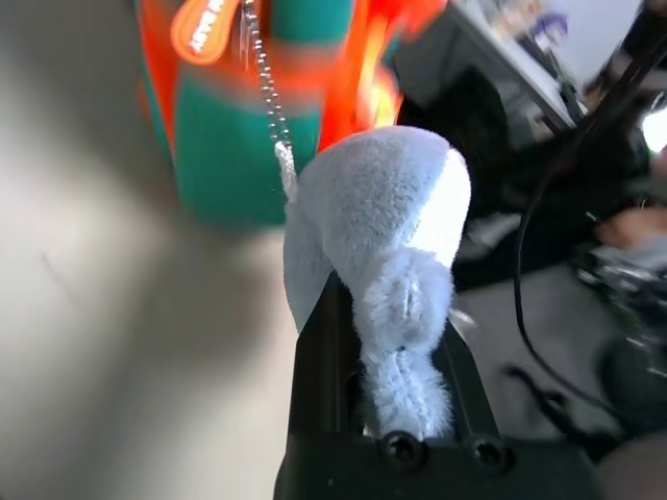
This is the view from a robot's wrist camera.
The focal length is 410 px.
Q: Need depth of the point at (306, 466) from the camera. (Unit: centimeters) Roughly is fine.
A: 6cm.
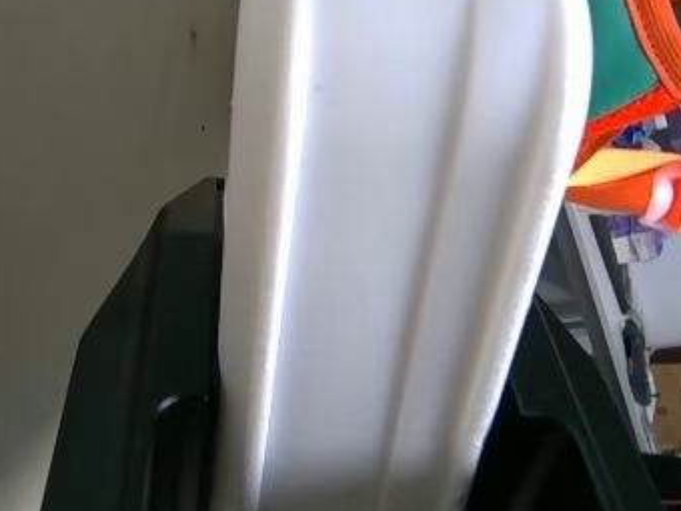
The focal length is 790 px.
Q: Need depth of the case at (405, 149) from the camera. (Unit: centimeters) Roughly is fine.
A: 7cm.
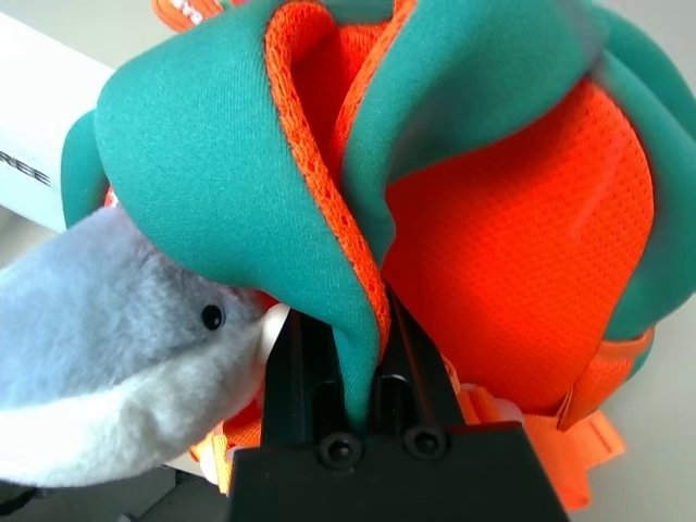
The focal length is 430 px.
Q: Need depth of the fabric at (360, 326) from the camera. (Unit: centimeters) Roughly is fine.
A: 8cm.
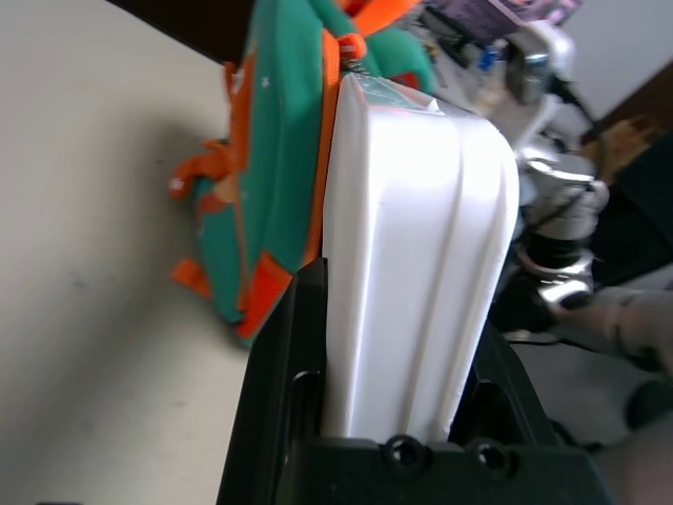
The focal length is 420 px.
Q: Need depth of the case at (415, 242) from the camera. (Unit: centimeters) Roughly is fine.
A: 7cm.
